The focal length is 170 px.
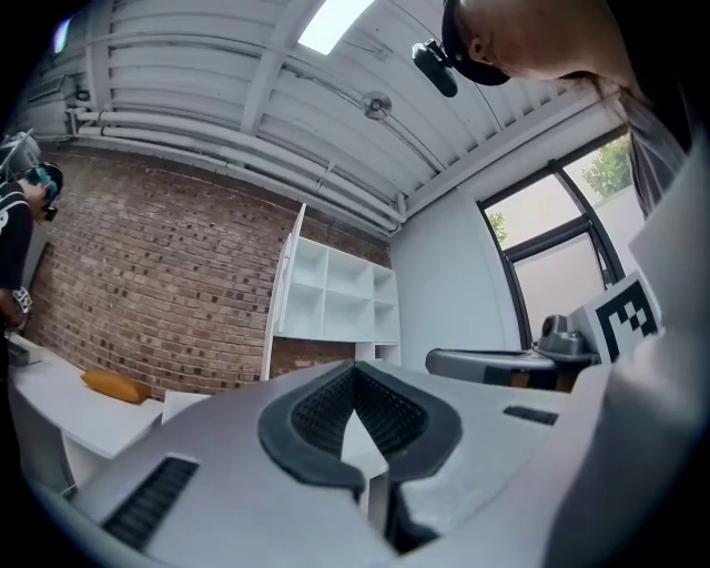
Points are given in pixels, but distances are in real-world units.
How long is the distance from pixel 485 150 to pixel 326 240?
6.146 ft

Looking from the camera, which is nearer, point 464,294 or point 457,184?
point 464,294

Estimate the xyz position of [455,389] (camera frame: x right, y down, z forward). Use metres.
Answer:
(0.047, 0.050, 0.062)

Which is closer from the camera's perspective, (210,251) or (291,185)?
(210,251)

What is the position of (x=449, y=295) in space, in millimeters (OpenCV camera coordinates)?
(874, 126, 1408)

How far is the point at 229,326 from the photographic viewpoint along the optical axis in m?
0.93

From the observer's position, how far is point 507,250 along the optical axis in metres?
1.23

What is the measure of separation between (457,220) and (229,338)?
2185 millimetres

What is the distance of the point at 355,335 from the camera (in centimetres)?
135.9

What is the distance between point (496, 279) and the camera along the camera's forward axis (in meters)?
1.09

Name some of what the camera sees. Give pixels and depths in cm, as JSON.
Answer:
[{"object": "cabinet", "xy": [338, 293], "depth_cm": 118.4}]

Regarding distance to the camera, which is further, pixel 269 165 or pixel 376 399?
pixel 269 165

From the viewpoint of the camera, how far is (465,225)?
140.0 centimetres

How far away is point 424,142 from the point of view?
1.29 metres

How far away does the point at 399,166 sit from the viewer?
158.6cm

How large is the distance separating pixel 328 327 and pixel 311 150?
5.585 feet

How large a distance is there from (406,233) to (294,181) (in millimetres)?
1443

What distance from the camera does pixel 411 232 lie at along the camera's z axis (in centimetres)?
199.8
